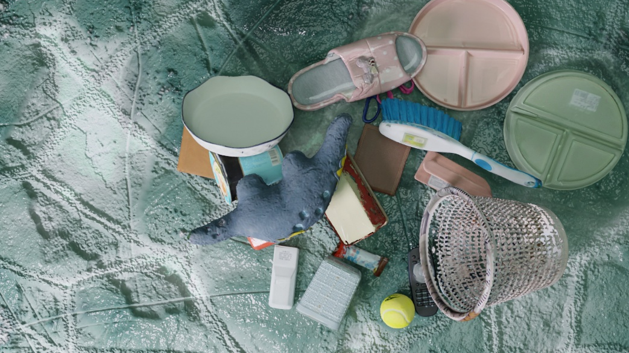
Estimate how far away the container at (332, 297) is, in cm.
105.2
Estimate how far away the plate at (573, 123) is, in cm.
103.8
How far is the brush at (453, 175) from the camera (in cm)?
103.4
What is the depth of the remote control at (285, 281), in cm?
108.9
